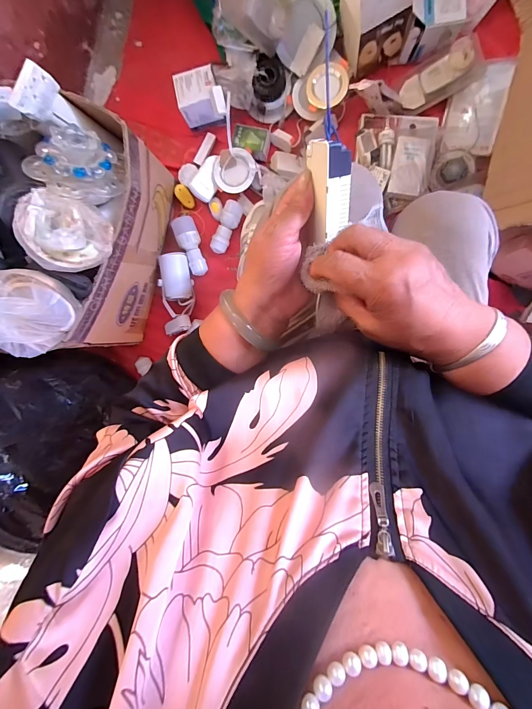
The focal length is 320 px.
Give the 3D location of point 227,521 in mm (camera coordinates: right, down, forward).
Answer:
(-23, 99, 186)

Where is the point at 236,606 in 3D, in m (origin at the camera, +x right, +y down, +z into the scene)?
(-0.014, 0.119, 0.149)

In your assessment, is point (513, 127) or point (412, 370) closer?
point (412, 370)

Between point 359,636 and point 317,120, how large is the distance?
929 millimetres

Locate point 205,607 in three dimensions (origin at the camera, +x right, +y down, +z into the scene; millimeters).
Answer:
(-30, 123, 153)

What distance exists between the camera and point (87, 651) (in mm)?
145

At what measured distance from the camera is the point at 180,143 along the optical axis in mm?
794

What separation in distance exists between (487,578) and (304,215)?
0.260 metres

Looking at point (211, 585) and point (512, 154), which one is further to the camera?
point (512, 154)

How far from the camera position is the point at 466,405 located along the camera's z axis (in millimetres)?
239

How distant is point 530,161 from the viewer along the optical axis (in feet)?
1.660

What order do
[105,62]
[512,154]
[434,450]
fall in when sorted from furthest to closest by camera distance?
[105,62], [512,154], [434,450]

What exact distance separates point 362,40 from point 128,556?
95.6 centimetres

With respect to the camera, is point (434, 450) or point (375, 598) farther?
point (434, 450)

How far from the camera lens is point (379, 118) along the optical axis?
0.725 m

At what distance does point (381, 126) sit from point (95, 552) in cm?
91.6

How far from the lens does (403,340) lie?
0.776 ft

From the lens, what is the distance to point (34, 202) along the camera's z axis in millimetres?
505

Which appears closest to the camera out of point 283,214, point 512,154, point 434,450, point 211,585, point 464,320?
point 211,585

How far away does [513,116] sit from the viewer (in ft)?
1.770

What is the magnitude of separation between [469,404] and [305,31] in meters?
0.868

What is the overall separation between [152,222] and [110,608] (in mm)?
711

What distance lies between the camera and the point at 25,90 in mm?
479
